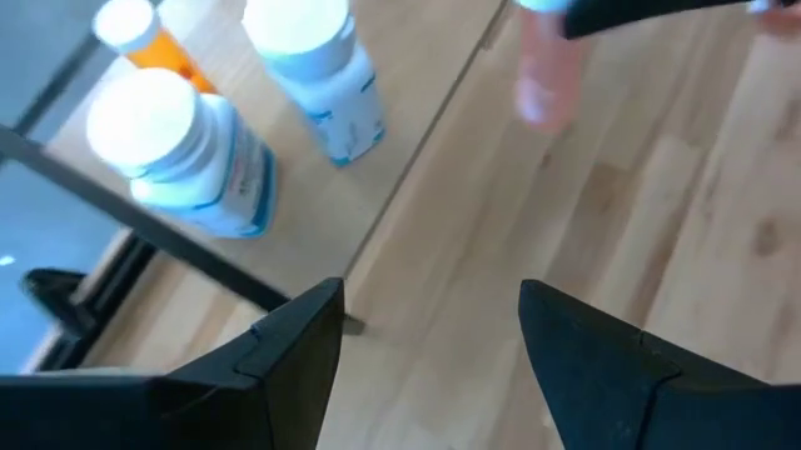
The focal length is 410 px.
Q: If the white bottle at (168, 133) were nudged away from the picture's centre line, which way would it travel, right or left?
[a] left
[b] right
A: [a]
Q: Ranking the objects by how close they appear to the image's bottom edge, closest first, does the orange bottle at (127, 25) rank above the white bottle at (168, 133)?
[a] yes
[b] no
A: [b]
